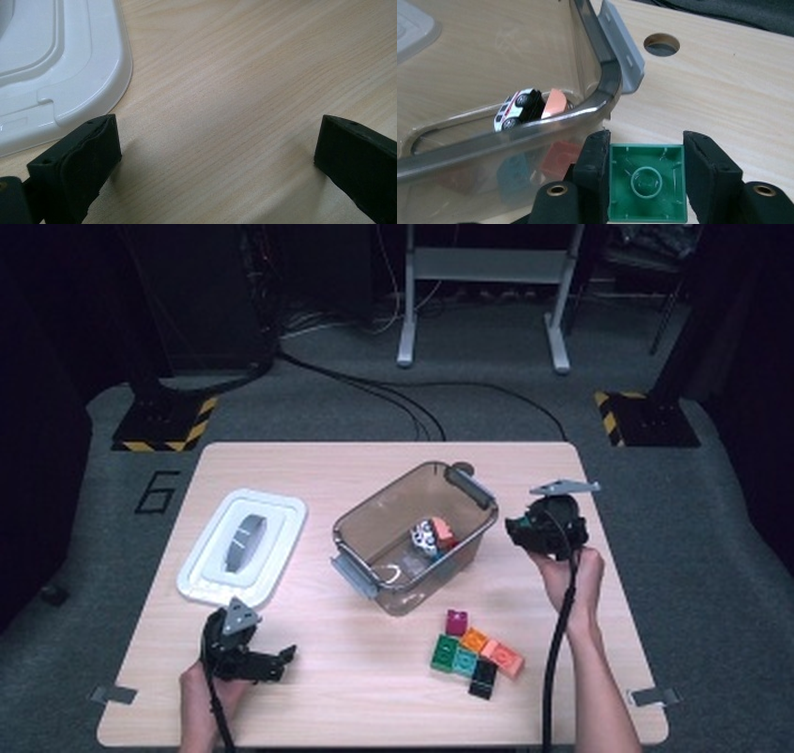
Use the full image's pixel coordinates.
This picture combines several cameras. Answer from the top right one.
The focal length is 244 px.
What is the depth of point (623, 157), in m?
0.104
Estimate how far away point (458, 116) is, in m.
0.271
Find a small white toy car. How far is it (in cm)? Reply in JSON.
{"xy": [515, 110], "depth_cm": 22.1}
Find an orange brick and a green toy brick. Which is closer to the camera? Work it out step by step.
Orange brick: at (554, 103), depth ≈ 23.7 cm
Green toy brick: at (647, 185), depth ≈ 9.8 cm
Compare the depths: 9.8 < 23.7
Closer: green toy brick
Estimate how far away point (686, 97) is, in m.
0.285
